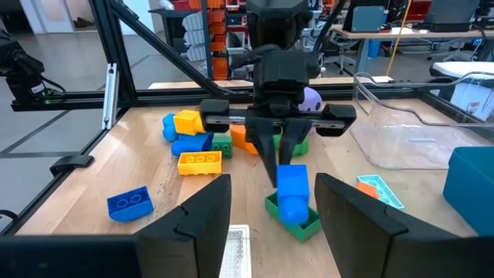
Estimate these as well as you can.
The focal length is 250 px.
Operator: I need the approach-axis distance from the fingertips to the flat green brick at (302, 234). Give it in millimeters.
Robot: 119 millimeters
Operator: Does the direction the gripper faces take it within 50 millimeters of the purple die at (310, 98)? (Y/N)
Robot: N
Operator: What's the distance from my viewpoint to the purple die at (310, 98) (millimeters)?
Robot: 440 millimeters
Operator: Gripper-to-flat green brick at (302, 234) alignment offset, please. Give it in millimeters.
Robot: right by 48 millimeters and down by 133 millimeters
